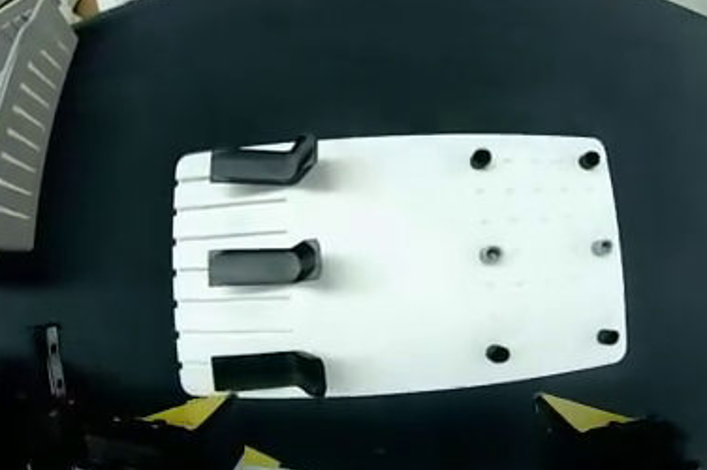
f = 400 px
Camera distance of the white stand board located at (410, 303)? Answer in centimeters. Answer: The white stand board located at (410, 303) sits about 23.3cm away.
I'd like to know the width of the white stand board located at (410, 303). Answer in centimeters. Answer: Roughly 15.7cm.
